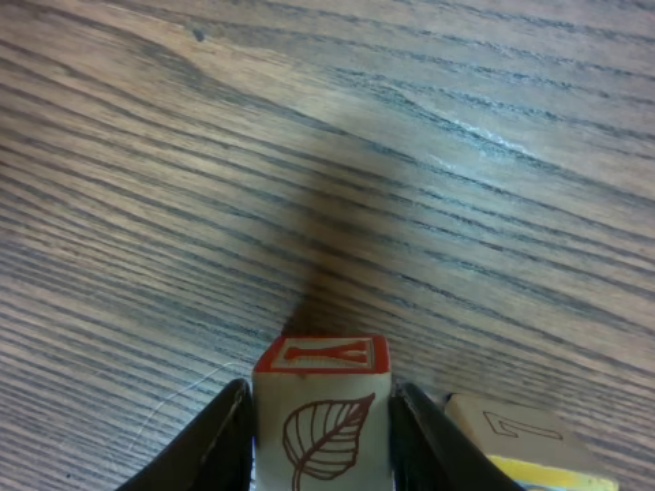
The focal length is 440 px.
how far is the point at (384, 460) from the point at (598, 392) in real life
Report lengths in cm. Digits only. 6.9
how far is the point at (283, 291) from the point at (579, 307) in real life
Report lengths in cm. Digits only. 7.9
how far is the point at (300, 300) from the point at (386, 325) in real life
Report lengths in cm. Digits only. 2.4
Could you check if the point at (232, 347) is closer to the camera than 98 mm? no
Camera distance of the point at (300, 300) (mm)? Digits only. 122
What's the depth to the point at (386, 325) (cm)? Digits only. 12.1
